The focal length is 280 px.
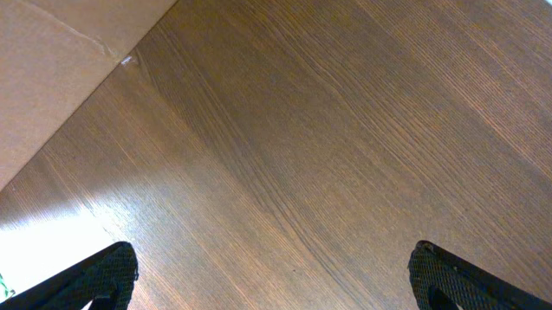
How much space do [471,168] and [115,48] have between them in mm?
498

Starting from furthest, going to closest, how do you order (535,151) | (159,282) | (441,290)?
(159,282)
(535,151)
(441,290)

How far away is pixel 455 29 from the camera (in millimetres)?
348

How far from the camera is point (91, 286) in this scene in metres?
0.073

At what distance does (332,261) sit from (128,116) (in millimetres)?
354

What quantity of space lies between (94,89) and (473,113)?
526 mm

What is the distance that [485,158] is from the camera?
33.7cm

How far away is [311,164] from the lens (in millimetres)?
369

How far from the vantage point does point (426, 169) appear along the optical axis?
347 millimetres

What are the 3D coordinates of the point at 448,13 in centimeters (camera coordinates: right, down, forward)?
(21.7, -17.8, 35.0)

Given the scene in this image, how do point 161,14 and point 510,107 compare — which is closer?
point 510,107

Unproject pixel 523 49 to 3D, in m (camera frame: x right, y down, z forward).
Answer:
(0.300, -0.127, 0.336)

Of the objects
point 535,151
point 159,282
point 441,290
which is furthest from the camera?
point 159,282

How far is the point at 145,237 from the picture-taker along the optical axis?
40.3 cm

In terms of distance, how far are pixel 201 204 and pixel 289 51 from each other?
0.242 metres

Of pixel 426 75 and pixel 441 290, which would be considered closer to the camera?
pixel 441 290

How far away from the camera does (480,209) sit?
33.6 centimetres

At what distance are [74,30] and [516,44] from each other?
53.5cm

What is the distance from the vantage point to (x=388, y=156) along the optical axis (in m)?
0.355

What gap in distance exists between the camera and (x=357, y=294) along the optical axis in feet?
1.162

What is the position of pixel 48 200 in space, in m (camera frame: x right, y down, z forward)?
(-0.353, 0.070, 0.431)

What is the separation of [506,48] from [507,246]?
240 mm

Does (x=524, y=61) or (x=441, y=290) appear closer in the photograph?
(x=441, y=290)
